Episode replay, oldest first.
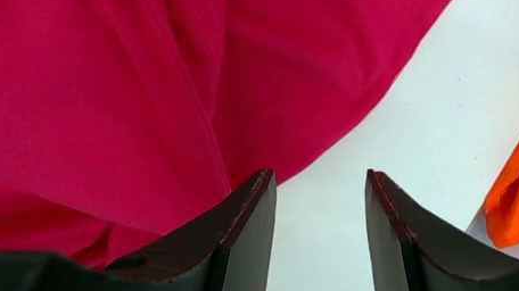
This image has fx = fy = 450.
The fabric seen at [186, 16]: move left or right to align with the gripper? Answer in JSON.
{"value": "right"}
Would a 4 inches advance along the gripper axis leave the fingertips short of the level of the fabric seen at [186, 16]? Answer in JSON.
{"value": false}
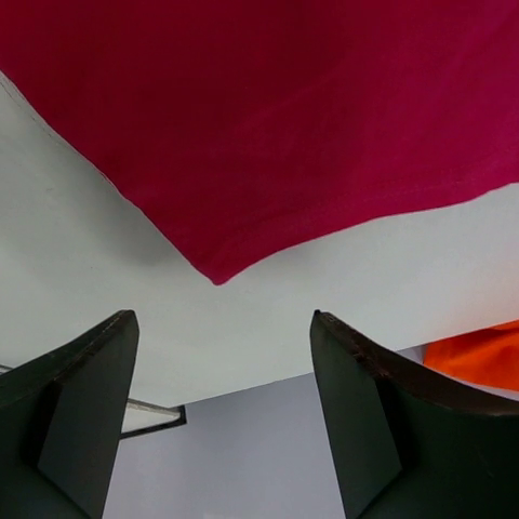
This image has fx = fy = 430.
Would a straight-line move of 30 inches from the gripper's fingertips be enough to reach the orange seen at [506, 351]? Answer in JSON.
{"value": true}
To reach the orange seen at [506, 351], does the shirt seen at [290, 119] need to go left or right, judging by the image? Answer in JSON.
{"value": "right"}
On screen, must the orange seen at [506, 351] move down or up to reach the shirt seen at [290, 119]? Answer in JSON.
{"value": "up"}
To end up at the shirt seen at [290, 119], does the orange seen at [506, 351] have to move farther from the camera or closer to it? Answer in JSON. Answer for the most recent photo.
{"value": "closer"}
